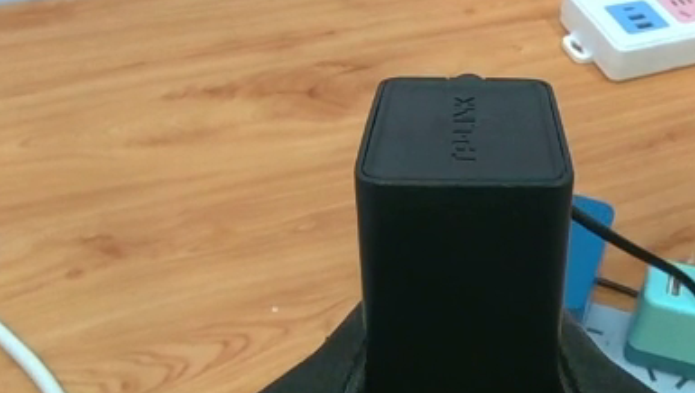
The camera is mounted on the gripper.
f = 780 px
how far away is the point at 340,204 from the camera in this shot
17.3 inches

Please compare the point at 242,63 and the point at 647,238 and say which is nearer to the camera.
The point at 647,238

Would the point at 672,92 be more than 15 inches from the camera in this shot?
Yep

